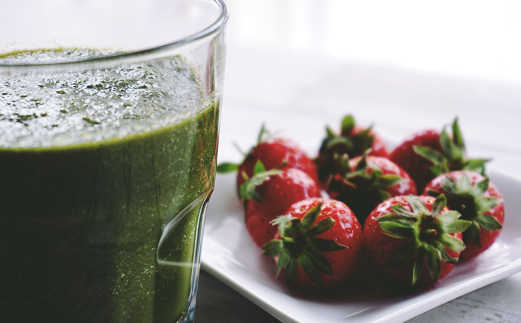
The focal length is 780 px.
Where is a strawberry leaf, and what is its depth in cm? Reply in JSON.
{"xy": [325, 244], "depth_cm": 26.8}
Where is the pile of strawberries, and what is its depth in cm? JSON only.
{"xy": [367, 205], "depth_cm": 31.0}
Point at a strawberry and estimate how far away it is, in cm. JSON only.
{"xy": [414, 239], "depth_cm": 26.7}
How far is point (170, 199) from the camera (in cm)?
24.3
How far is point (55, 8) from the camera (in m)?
0.312
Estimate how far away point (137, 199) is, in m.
0.234
